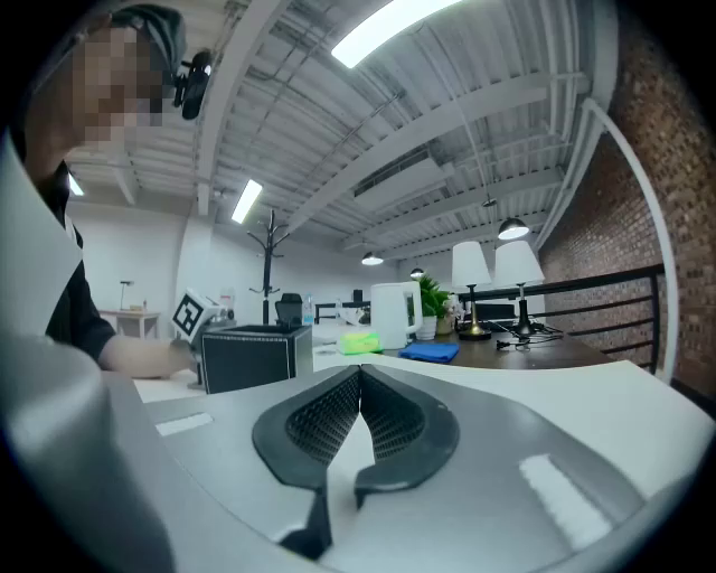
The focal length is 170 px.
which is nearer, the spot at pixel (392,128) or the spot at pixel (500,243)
The spot at pixel (392,128)
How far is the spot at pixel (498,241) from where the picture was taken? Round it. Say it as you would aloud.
Four hundred fifteen centimetres
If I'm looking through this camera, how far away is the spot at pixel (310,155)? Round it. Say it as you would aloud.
Two hundred nineteen centimetres
